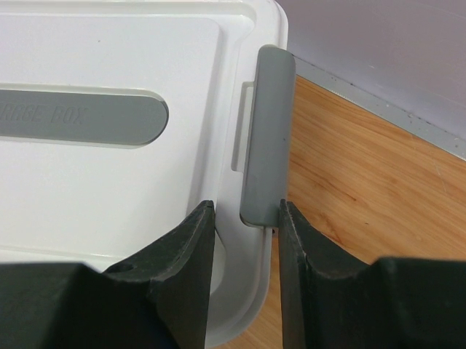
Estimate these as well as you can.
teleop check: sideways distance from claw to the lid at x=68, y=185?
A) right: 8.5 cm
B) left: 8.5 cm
B)
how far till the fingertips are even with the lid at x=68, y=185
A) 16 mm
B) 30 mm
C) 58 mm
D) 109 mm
A)
